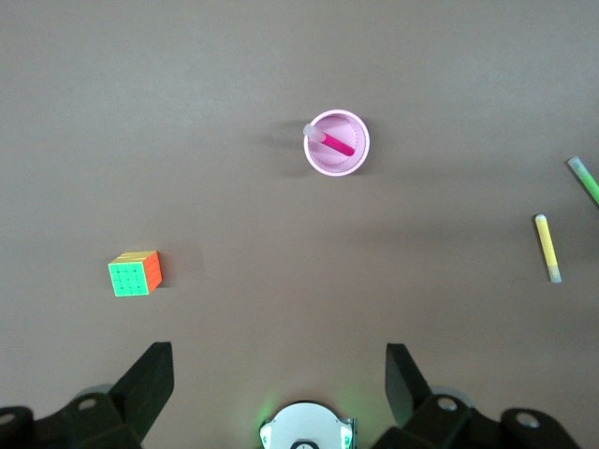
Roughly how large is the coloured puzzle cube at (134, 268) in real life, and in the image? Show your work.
Real size: about 7.8 cm
Opposite edges: (133, 251), (136, 295)
Size in the image = sqrt((136 - 133)^2 + (295 - 251)^2) = 44 px
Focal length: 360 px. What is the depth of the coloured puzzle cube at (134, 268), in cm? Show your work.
Distance from the camera = focal length * real size / size in the image = 360 * 7.8 / 44 = 63.8 cm
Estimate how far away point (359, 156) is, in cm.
52.7
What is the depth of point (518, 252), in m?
0.626
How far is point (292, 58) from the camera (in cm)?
55.5
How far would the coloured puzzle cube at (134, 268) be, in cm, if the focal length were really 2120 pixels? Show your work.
Distance from the camera = focal length * real size / size in the image = 2120 * 7.8 / 44 = 375.8 cm
